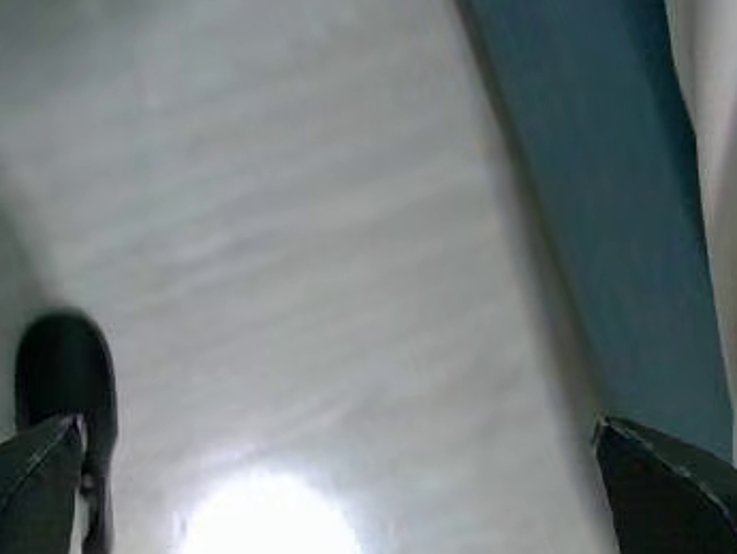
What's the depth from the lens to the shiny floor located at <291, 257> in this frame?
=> 0.638 metres.
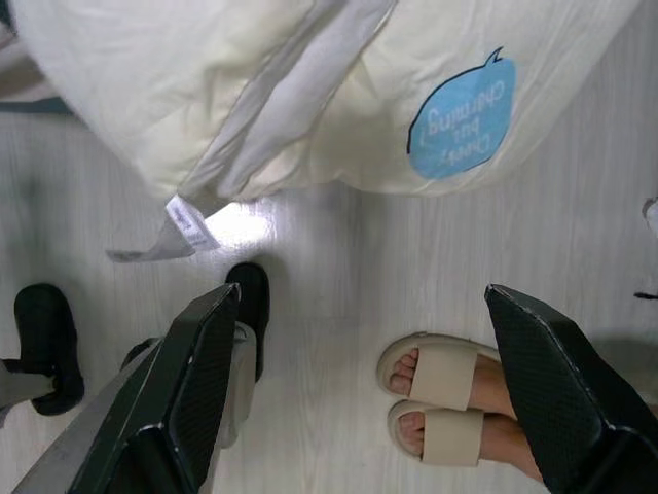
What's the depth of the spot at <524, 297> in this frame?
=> 0.102 metres.
